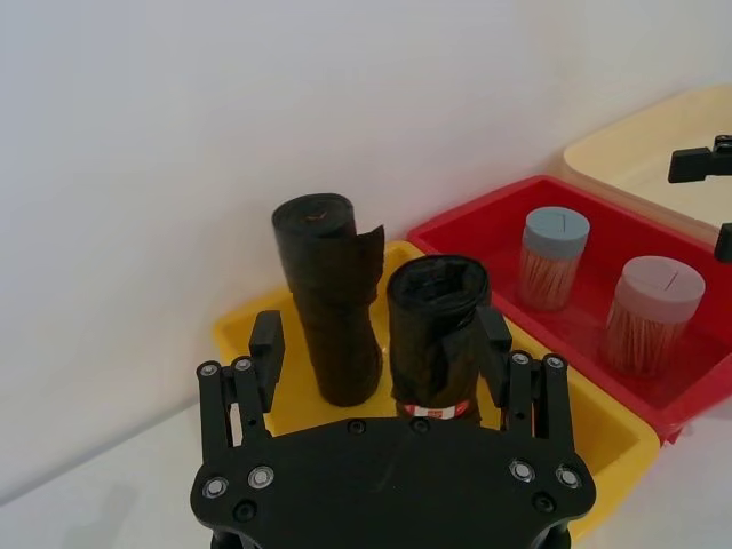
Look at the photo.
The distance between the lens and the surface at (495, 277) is 44.2 centimeters.
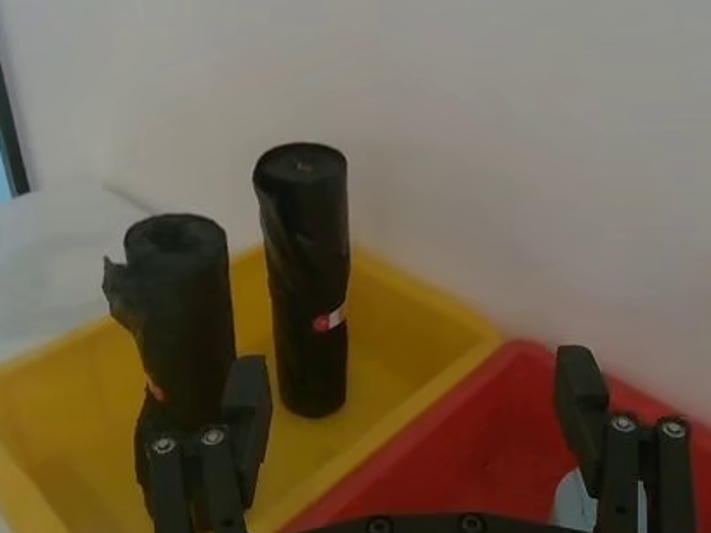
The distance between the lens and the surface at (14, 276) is 52.6 centimeters.
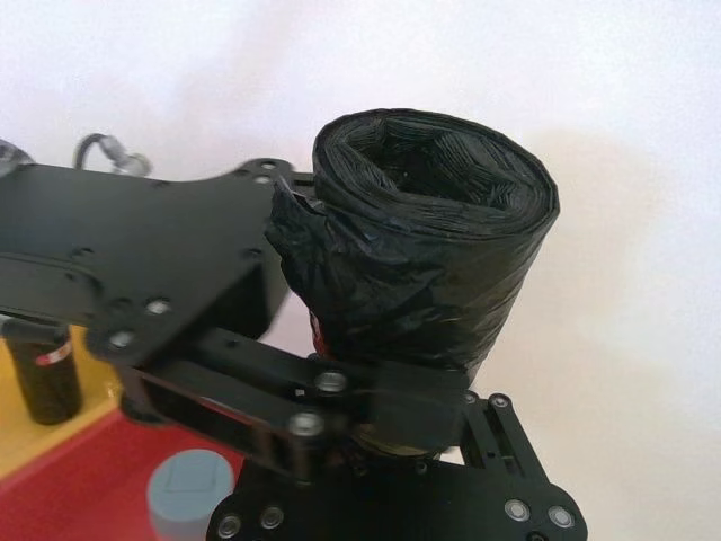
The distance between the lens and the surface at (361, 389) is 9.6 centimeters.
